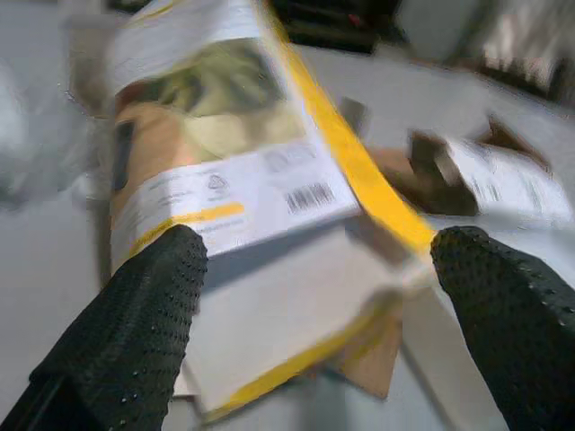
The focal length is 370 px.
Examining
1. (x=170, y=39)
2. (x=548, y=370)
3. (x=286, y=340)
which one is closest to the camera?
(x=548, y=370)

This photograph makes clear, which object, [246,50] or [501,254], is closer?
[501,254]

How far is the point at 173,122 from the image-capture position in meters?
0.134

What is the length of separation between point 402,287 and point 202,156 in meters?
0.083

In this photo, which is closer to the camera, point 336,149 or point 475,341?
point 475,341

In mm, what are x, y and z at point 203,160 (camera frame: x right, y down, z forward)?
(-30, -18, 125)

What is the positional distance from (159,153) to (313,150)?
55 millimetres

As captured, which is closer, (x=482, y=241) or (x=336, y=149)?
(x=482, y=241)

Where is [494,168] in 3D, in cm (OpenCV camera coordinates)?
(14.3, -3.1, 25.3)

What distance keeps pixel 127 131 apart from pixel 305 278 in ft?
0.294

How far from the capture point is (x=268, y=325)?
12.1cm

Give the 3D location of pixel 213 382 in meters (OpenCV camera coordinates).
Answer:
(-0.024, 0.054, 0.116)

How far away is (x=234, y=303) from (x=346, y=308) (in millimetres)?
38

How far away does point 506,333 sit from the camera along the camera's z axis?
0.071 meters

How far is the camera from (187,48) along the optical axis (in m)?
0.156

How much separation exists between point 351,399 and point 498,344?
0.247 feet

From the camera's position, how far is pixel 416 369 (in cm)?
15.3

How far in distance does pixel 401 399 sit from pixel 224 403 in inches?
2.72

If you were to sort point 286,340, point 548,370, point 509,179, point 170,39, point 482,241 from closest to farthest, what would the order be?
1. point 548,370
2. point 482,241
3. point 286,340
4. point 170,39
5. point 509,179

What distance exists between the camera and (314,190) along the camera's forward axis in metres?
0.126

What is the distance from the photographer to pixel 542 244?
231 mm

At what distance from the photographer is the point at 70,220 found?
6.56 inches

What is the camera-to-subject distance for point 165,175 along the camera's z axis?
0.399 feet
